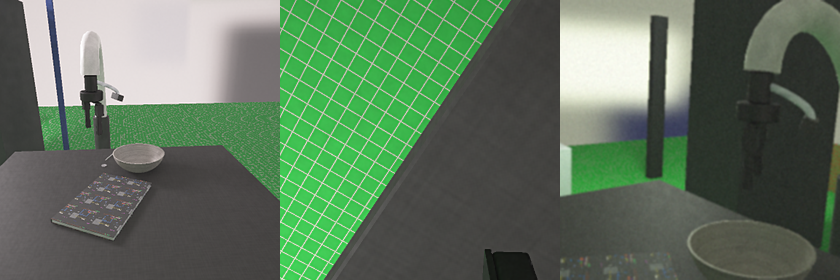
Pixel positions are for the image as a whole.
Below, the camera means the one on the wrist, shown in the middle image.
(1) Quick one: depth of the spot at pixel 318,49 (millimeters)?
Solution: Roughly 964 mm
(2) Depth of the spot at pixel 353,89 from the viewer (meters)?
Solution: Roughly 0.994 m
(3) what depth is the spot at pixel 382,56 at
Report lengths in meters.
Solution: Roughly 0.960 m
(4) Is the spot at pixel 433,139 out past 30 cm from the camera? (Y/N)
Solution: N
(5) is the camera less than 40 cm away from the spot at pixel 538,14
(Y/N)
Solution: Y
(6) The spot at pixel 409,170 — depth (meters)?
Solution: Roughly 0.207 m
